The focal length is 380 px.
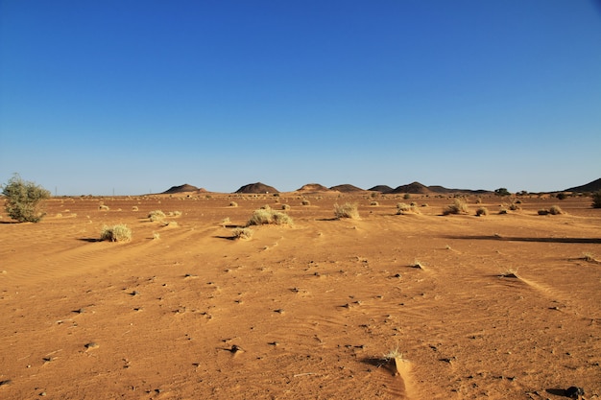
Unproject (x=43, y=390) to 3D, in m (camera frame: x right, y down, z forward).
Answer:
(-2.30, 1.71, 3.40)

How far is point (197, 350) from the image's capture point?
425cm

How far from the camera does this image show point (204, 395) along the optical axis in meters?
3.31

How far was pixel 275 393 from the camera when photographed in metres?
3.32

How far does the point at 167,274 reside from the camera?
802 centimetres

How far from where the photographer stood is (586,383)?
342 cm

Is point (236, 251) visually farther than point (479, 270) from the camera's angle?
Yes

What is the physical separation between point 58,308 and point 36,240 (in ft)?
27.7

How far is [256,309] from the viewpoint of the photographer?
570cm

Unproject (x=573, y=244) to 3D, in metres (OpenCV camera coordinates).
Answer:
(8.40, 1.36, 11.70)

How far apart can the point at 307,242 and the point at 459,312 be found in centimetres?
724

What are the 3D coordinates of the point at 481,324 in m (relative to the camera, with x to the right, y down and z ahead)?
(2.35, 1.62, 4.95)

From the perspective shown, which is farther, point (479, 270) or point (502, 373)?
point (479, 270)

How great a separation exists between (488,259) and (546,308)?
12.9 feet

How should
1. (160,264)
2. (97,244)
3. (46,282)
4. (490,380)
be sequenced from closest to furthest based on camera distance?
(490,380) < (46,282) < (160,264) < (97,244)

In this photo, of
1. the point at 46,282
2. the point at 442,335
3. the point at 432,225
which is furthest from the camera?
the point at 432,225

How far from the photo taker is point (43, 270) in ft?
27.6

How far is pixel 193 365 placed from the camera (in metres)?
3.87

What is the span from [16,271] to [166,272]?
3339 millimetres

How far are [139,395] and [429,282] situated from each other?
5.44 metres

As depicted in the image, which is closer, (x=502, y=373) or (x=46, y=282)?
(x=502, y=373)

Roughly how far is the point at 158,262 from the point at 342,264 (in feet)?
14.7

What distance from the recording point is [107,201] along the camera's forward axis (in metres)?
47.1
